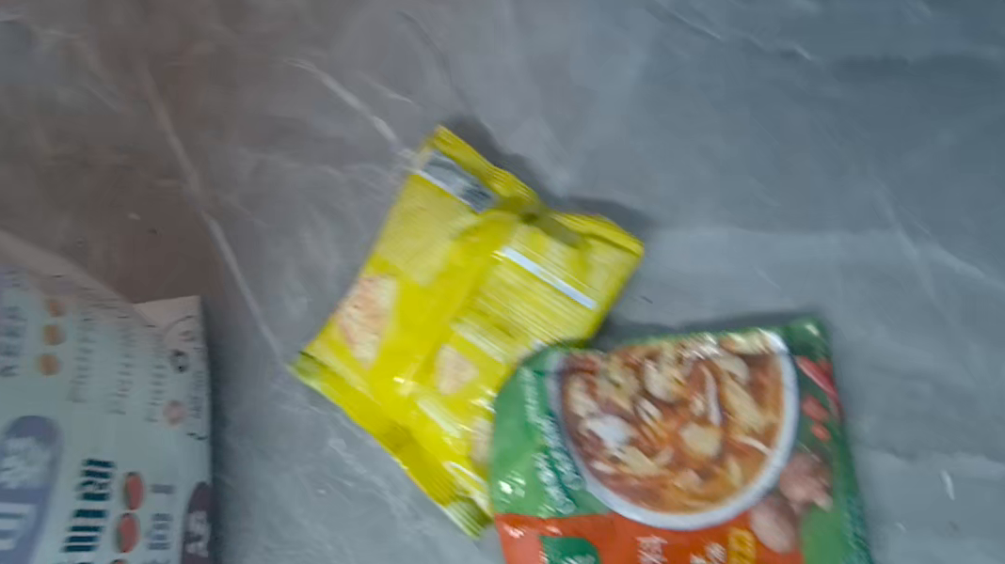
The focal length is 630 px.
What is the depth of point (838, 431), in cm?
23.5
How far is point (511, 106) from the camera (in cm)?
35.1
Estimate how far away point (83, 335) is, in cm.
27.6
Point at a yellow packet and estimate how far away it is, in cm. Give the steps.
Location: (488, 278)
Opposite edges: (387, 449), (535, 196)
Size in the image = √((535 - 387)² + (449 - 196)²) = 293 px
Real size ≈ 13.5 cm
Distance from the camera = focal length × real size / size in the image = 630 × 13.5 / 293 = 29.0 cm
